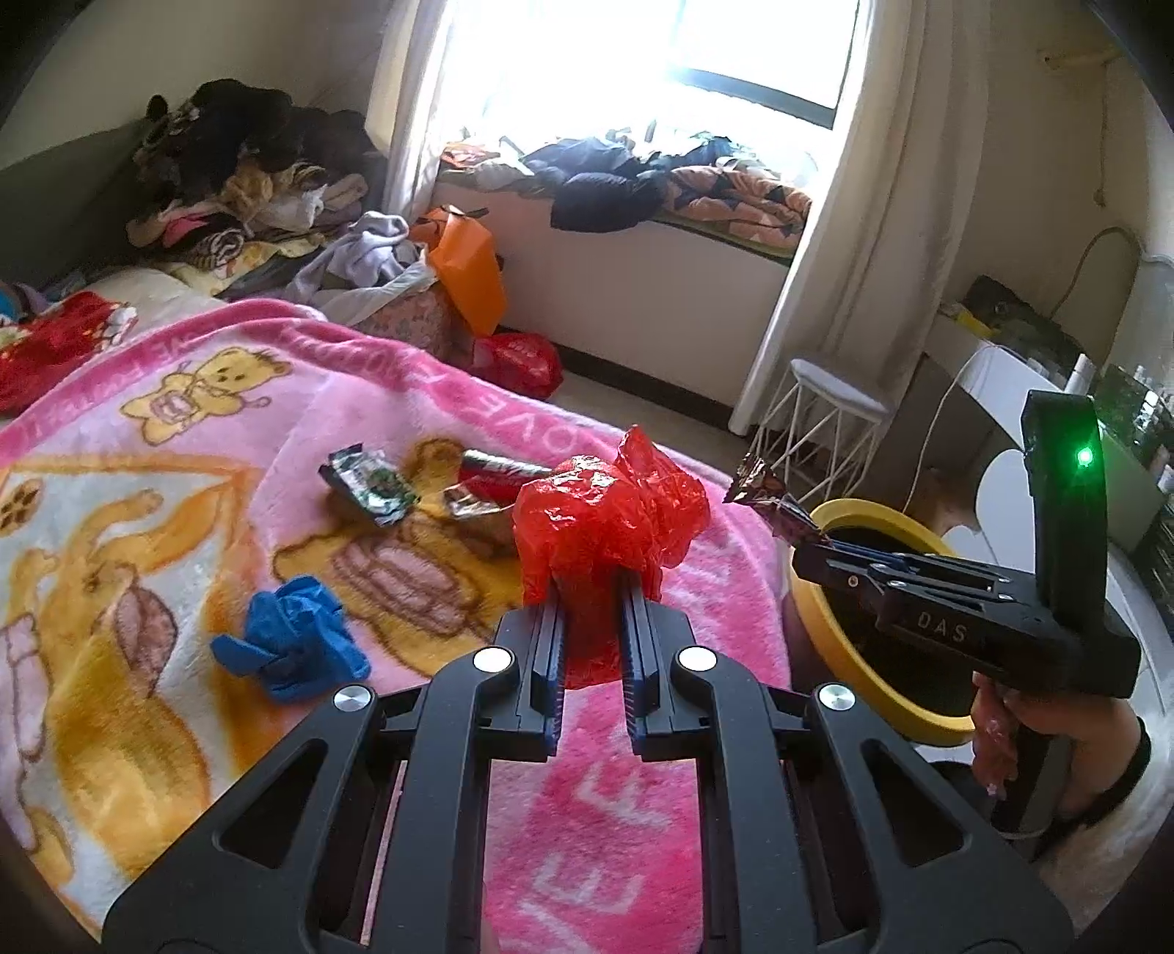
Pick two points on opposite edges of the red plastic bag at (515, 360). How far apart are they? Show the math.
Actual size ≈ 33.2 cm
Opposite edges: (472, 350), (562, 372)
Size in the image = √((562 − 472)² + (372 − 350)²) = 93 px
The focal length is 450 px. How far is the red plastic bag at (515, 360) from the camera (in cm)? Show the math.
Depth = focal length × actual size ÷ size in the image = 450 × 33.2 ÷ 93 = 160.6 cm
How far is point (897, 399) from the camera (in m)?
1.220
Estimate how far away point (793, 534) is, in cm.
21.0
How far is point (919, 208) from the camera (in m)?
0.911
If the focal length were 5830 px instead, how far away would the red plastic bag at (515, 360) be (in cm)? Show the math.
Depth = focal length × actual size ÷ size in the image = 5830 × 33.2 ÷ 93 = 2081.2 cm
